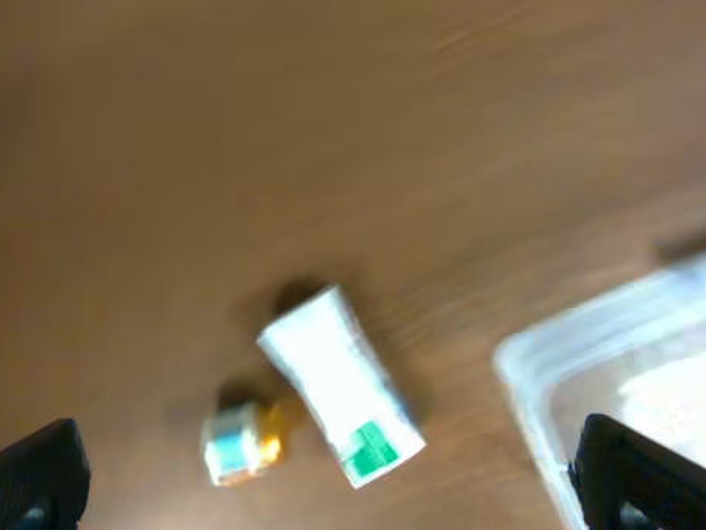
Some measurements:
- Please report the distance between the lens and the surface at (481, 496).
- 35.8cm
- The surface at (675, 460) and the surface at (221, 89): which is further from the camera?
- the surface at (221, 89)
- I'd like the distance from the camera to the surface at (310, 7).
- 34.3cm
